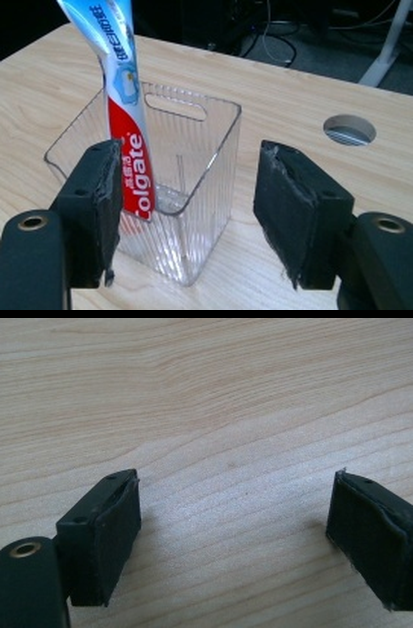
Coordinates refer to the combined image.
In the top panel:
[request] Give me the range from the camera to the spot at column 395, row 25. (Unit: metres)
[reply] About 1.416 m.
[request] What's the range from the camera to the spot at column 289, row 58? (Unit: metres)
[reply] About 1.658 m.
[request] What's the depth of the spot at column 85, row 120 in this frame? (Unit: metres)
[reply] About 0.236 m.
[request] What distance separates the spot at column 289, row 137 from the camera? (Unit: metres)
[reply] About 0.362 m.
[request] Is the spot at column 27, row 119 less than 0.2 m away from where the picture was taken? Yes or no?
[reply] No.
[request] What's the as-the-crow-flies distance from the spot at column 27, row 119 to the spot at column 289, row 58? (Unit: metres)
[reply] About 1.457 m.
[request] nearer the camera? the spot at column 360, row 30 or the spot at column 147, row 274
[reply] The spot at column 147, row 274.
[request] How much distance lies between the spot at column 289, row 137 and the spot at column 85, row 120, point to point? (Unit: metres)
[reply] About 0.216 m.
